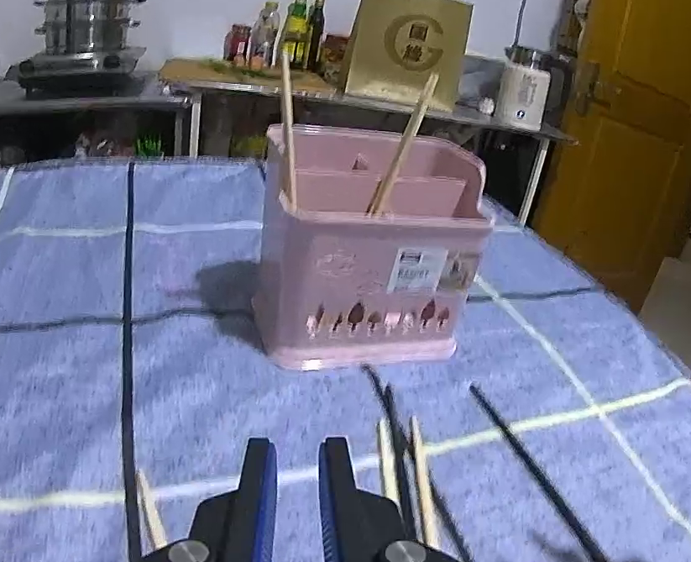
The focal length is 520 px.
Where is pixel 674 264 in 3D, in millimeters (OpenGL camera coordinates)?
(2204, 153, -2940)

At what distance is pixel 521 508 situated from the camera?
269mm

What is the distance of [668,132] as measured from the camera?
1.646 meters

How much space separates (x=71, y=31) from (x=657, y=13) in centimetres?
182.9

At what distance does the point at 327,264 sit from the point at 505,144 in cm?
160.8

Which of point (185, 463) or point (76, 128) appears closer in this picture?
point (185, 463)

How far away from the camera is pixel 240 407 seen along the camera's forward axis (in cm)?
30.2

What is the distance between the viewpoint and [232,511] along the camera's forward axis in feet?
0.291

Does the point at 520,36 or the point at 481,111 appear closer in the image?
the point at 481,111

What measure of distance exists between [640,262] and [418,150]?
198.3 cm

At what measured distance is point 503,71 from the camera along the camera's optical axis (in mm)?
1466

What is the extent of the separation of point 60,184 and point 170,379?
0.360 metres

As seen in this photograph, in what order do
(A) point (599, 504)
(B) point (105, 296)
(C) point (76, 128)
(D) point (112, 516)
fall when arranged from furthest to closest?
(C) point (76, 128)
(B) point (105, 296)
(A) point (599, 504)
(D) point (112, 516)

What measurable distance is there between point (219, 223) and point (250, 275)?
0.111 meters

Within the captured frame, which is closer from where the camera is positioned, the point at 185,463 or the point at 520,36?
the point at 185,463

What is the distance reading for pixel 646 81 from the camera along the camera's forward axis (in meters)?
1.500

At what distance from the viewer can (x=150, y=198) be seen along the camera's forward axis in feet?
1.773

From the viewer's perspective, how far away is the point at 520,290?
506mm

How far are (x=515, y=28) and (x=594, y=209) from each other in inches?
28.50

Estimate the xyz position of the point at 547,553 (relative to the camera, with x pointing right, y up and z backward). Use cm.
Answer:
(11.6, -14.8, -24.3)

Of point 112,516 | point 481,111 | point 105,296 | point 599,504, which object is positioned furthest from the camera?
point 481,111

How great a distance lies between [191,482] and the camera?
24.6cm

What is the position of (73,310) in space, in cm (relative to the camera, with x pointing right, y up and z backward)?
(-20.4, -2.0, -35.0)
